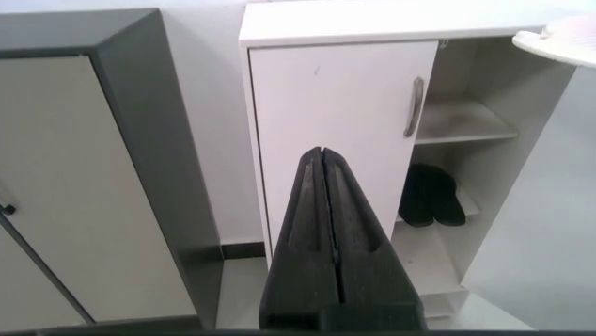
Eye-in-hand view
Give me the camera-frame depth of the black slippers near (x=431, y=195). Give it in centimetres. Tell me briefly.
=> Somewhere near 64.9 cm.
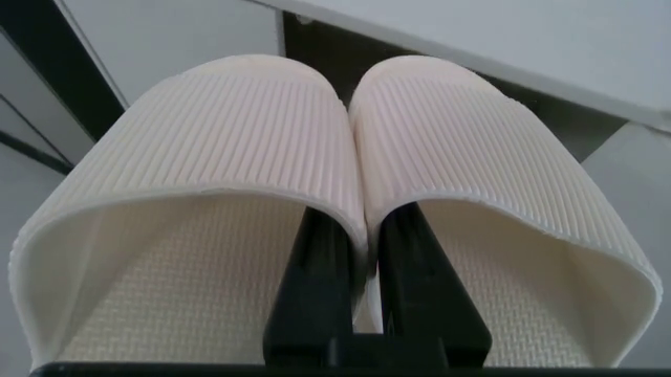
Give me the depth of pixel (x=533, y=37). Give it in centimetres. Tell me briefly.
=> Somewhere near 31.5 cm.
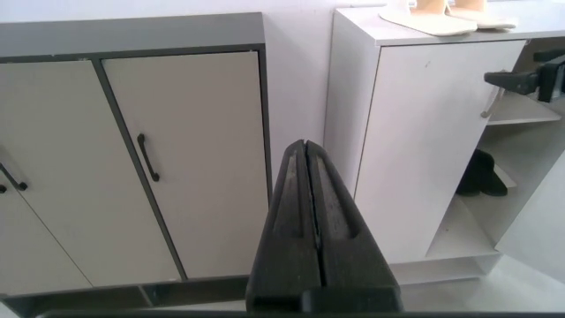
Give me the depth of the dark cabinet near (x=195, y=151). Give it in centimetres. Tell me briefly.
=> Somewhere near 50.1 cm.
